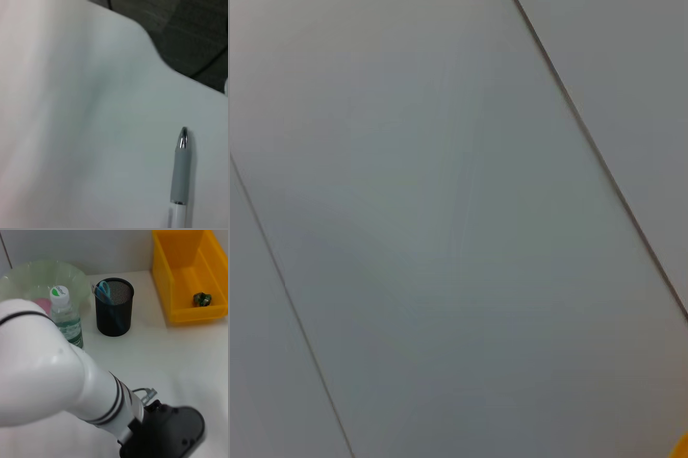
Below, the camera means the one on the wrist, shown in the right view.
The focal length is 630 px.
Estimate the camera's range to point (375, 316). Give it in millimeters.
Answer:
~684 mm.
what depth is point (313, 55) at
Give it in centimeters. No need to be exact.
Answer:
~72 cm.
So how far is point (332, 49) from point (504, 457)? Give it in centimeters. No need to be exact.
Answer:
~47 cm.
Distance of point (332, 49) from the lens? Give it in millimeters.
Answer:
~708 mm.
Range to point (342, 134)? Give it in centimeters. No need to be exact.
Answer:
~70 cm.
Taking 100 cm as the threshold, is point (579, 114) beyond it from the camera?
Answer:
No.
